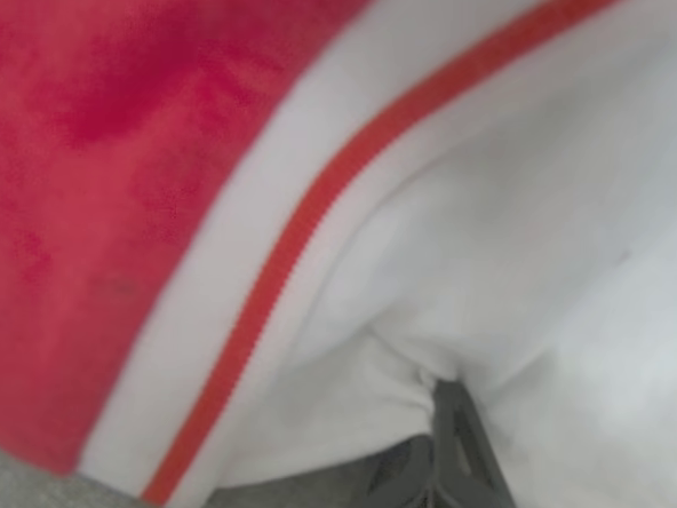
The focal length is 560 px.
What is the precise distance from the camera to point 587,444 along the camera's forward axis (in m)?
0.08

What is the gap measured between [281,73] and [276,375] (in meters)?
0.04

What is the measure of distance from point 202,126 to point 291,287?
0.085 ft

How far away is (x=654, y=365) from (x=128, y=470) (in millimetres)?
82

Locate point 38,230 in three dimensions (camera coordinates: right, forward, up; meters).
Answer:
(-0.041, 0.084, 0.003)

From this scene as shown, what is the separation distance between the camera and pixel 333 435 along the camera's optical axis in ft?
0.28

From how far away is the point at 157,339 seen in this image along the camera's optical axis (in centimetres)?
8.3

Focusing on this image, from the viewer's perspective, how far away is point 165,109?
8.5 cm

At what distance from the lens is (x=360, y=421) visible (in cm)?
8.5

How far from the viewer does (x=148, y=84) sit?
0.280ft

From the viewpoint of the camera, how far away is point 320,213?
83 millimetres

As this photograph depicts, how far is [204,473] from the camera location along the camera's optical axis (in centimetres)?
8.4

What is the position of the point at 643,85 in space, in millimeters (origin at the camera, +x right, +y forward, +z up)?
(47, 85, 26)

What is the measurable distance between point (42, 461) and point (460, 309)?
64 mm

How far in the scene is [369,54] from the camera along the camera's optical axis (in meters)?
0.09

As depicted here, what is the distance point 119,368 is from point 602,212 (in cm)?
7.5

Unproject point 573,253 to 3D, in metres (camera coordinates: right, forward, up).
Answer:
(0.036, 0.085, 0.000)
